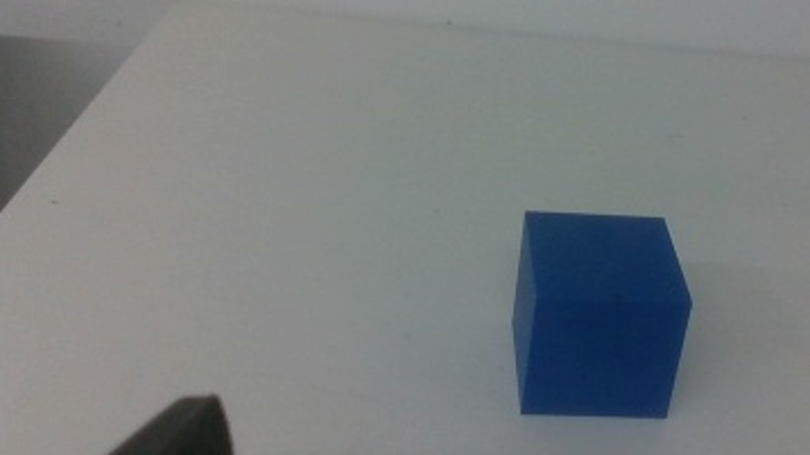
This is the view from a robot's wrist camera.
If the camera turned away from the blue cube @ (600, 308) by mistake, from which edge of the view would the blue cube @ (600, 308) leave, left or right?
=> right
If one arm comes in from the left edge of the photo and another from the right, which arm is farther from the blue cube @ (600, 308), left or right?
=> left
